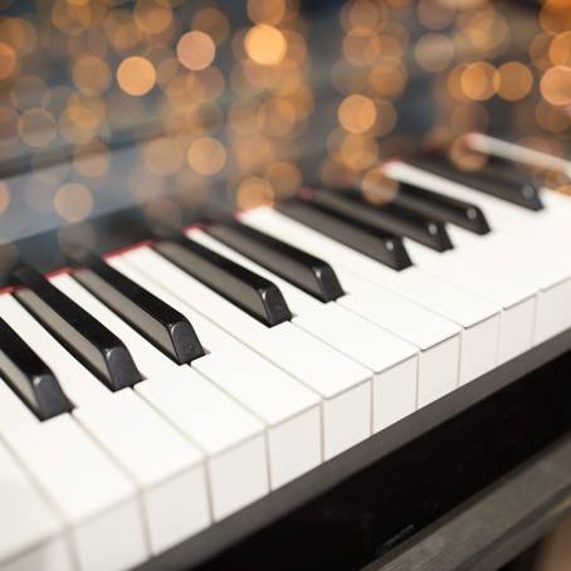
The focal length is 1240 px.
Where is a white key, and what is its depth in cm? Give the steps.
Location: (283, 352)
Opposite edges: (137, 249), (369, 420)
Size in the image = √((369 - 137)² + (420 - 249)²) = 288 px
True size ≈ 11.8 cm
Depth = focal length · true size / size in the image = 1240 · 11.8 / 288 = 50.8 cm
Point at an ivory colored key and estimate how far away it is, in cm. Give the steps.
Location: (433, 299)
Opposite edges: (267, 209), (498, 345)
Size in the image = √((498 - 267)² + (345 - 209)²) = 268 px
True size ≈ 11.8 cm
Depth = focal length · true size / size in the image = 1240 · 11.8 / 268 = 54.6 cm
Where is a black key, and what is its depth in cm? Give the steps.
Location: (279, 258)
Opposite edges: (211, 221), (343, 292)
Size in the image = √((343 - 211)² + (292 - 221)²) = 150 px
True size ≈ 7.0 cm
Depth = focal length · true size / size in the image = 1240 · 7.0 / 150 = 57.9 cm
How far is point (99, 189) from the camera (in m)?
0.586
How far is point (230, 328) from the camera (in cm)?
53.6
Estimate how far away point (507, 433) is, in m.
0.589
